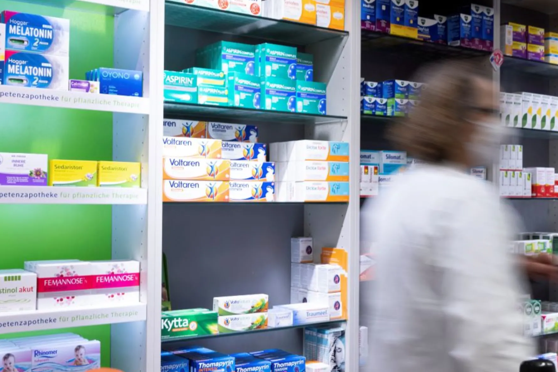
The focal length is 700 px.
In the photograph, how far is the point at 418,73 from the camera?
13.9 feet

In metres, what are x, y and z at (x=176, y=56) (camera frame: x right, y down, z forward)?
(-0.50, -0.63, 3.44)

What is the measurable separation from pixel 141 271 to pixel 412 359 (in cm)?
138

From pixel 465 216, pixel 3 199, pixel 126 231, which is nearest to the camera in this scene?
pixel 465 216

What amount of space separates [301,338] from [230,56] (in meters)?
1.55

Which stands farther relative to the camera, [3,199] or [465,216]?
[3,199]

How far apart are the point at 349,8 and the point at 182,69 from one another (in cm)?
89

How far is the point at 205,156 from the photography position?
3037 mm

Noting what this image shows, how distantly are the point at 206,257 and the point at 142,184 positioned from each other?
753 mm

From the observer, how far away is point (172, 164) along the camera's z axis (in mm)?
2940

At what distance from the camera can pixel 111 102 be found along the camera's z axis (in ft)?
9.01

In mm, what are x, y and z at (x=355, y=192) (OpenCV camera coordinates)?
(384, 30, 3463)

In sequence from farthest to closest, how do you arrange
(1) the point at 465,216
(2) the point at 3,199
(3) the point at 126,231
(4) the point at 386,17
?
(4) the point at 386,17 > (3) the point at 126,231 > (2) the point at 3,199 > (1) the point at 465,216

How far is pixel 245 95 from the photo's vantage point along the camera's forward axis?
3.25 m

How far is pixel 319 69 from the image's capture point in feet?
12.1

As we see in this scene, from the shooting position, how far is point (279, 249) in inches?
147

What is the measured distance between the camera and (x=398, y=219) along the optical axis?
6.08 feet

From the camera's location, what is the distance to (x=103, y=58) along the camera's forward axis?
3.18 m

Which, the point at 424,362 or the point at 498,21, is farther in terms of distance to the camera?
the point at 498,21

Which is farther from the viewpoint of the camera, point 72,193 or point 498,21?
point 498,21

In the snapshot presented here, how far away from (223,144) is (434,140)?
1.41 m

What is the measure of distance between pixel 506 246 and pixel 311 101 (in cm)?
180

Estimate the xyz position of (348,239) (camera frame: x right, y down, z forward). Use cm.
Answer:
(34, 26, 344)
